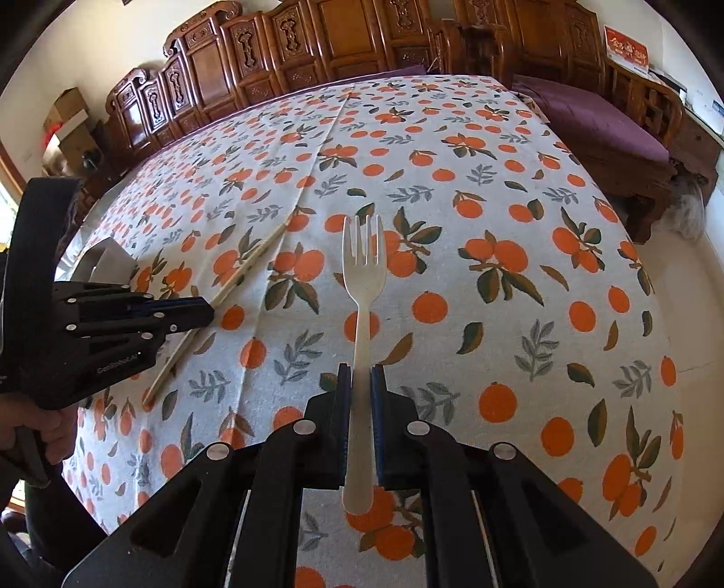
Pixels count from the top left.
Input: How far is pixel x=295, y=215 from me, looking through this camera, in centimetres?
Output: 23.1 centimetres, roughly.
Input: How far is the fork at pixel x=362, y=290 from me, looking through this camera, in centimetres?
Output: 15.6 centimetres, roughly.
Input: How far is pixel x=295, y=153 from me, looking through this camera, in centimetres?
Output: 30.2 centimetres, roughly.
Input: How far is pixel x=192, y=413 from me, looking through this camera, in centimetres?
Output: 15.4 centimetres, roughly.
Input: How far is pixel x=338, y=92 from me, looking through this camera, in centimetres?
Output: 42.9 centimetres, roughly.
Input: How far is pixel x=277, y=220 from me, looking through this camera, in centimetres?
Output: 23.4 centimetres, roughly.
